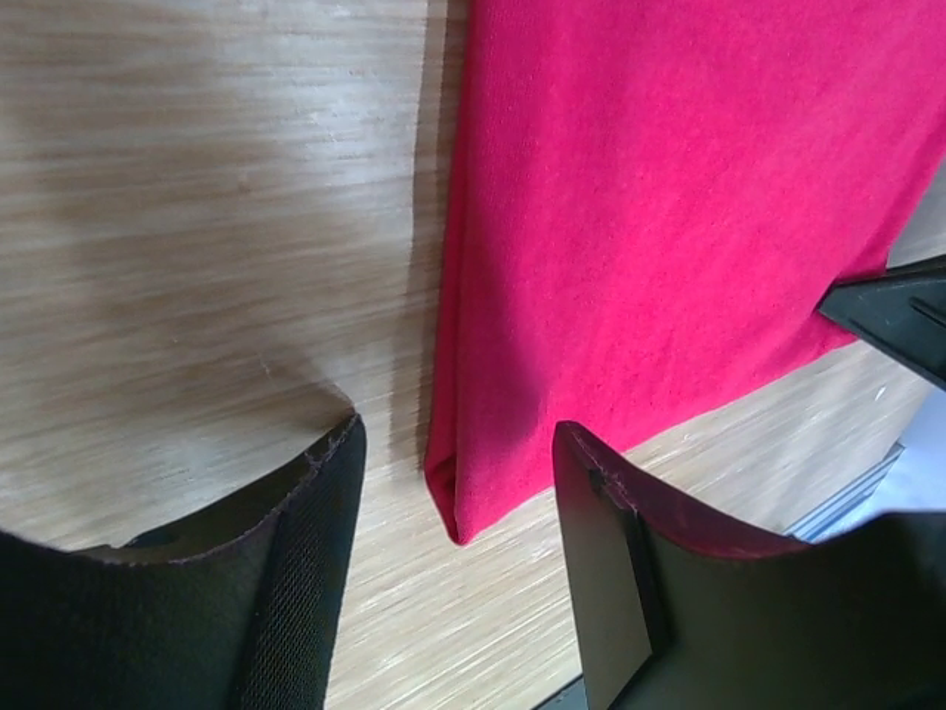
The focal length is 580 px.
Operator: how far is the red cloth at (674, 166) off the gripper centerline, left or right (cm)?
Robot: right by 5.8
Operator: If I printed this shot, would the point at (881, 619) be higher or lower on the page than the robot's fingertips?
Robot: lower
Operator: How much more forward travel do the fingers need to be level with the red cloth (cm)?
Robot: 5.7
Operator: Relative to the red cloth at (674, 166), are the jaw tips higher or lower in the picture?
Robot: lower
